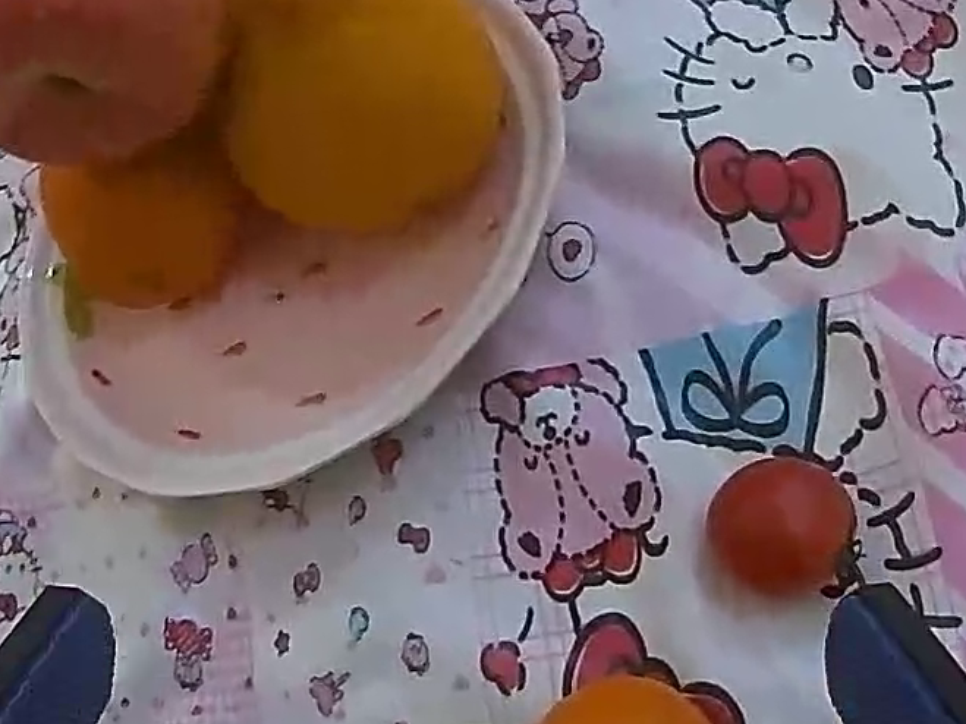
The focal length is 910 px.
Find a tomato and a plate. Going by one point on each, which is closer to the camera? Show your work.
Tomato: pixel (784, 515), depth ~ 18.8 cm
Plate: pixel (329, 336), depth ~ 27.7 cm
Comparison: 18.8 < 27.7
Answer: tomato
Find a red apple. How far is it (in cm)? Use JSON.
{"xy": [76, 18], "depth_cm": 18.5}
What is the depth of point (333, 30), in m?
0.21
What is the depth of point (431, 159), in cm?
24.1
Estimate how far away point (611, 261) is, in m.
0.25
